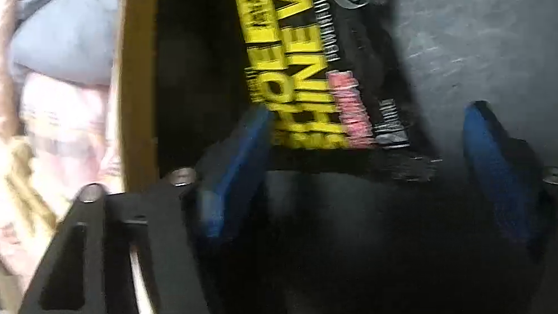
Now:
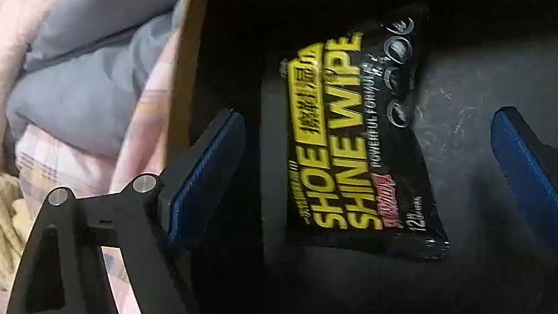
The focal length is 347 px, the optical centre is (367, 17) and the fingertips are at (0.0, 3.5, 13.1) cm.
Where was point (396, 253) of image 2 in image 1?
[377, 176]
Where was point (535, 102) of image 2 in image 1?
out of view
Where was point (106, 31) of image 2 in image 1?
out of view
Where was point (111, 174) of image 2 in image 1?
[108, 100]
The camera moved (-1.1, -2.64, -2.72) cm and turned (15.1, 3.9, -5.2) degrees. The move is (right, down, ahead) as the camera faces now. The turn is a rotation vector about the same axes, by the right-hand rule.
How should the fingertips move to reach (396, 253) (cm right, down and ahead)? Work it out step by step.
In image 1: (377, 176)
Lens distortion: too large to triangulate
Estimated depth ≈ 15.0 cm
Right of the camera ≈ 1.5 cm
Down from the camera ≈ 12.3 cm
From the fingertips = (right, down, depth) − fingertips = (1.5, 12.3, 15.0) − (0.0, 3.5, 13.1) = (1.5, 8.8, 1.9) cm
Between the fingers? no
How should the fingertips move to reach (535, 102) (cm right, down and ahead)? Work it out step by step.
In image 1: out of view, so can't triangulate
Estimated depth ≈ 17.8 cm
Right of the camera ≈ 9.6 cm
Down from the camera ≈ 4.9 cm
From the fingertips = (right, down, depth) − fingertips = (9.6, 4.9, 17.8) − (0.0, 3.5, 13.1) = (9.6, 1.4, 4.7) cm
Between the fingers? no
